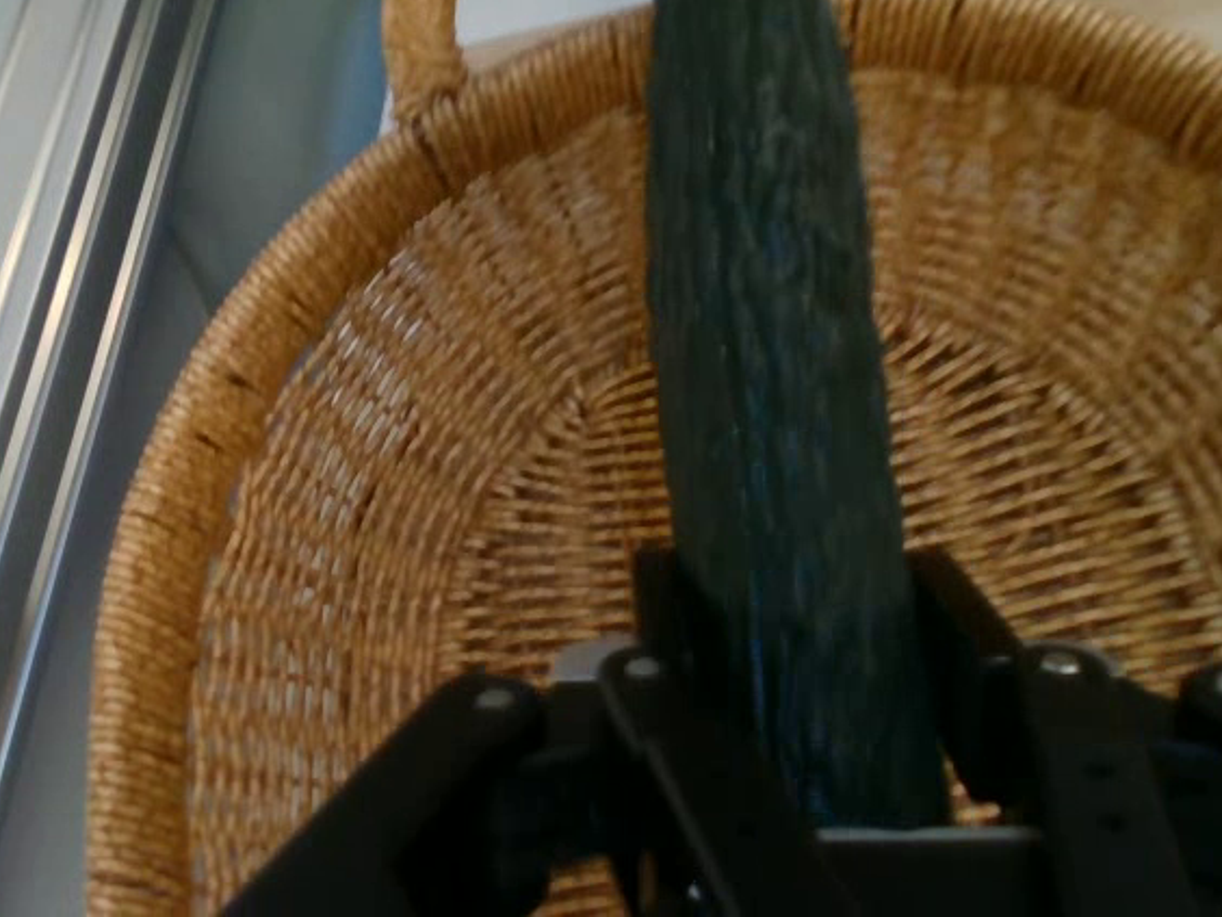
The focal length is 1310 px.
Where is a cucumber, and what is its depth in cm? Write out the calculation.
Position in the image: (772, 373)
Edge pixels: (656, 370), (877, 340)
Apparent size = √((877 − 656)² + (370 − 340)²) = 223 px
True size ≈ 2.8 cm
Depth = focal length × true size ÷ apparent size = 1310 × 2.8 ÷ 223 = 16.4 cm
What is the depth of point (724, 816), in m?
0.104
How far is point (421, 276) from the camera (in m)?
0.305
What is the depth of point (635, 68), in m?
0.288
